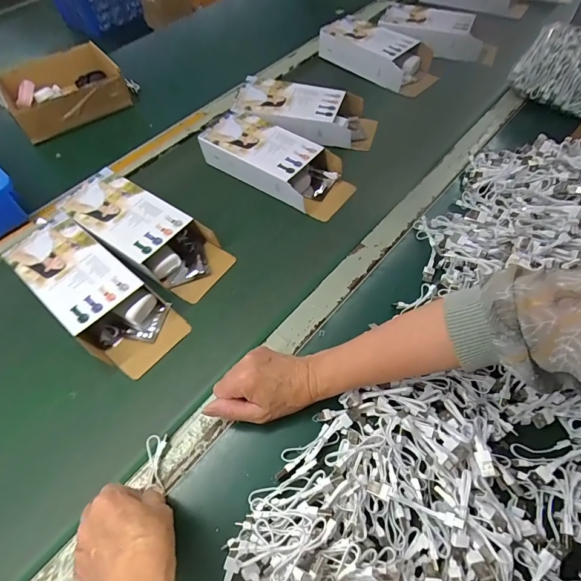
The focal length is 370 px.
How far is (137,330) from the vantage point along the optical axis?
477 millimetres

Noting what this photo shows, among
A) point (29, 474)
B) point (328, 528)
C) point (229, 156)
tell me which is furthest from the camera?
point (229, 156)

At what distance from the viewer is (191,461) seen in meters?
0.386

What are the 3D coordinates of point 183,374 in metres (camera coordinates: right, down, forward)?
(-0.157, 0.125, 0.541)

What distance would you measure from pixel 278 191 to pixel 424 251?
24.0 cm

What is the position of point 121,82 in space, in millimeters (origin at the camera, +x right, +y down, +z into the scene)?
(-322, -397, 735)

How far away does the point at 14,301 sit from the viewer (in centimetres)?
50.4

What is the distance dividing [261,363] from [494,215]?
347mm

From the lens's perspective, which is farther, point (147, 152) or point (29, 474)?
point (147, 152)

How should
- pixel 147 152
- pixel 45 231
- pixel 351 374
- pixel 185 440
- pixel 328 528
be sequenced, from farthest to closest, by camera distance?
1. pixel 147 152
2. pixel 45 231
3. pixel 185 440
4. pixel 351 374
5. pixel 328 528

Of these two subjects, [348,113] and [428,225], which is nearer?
[428,225]

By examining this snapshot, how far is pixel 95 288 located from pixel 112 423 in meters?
0.185

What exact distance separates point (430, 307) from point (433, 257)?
0.177 meters

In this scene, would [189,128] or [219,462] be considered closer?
[219,462]

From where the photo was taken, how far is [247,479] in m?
0.371

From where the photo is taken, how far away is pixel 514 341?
10.83 inches

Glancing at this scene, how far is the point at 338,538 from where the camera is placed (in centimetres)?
32.0

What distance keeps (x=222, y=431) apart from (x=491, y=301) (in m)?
0.299

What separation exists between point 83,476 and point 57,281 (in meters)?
0.247

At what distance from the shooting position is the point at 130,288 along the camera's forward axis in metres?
0.458

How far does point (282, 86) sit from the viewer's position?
679mm

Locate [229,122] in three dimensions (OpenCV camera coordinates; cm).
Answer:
(-10.1, -28.0, 63.4)

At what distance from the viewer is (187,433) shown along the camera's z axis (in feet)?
1.315
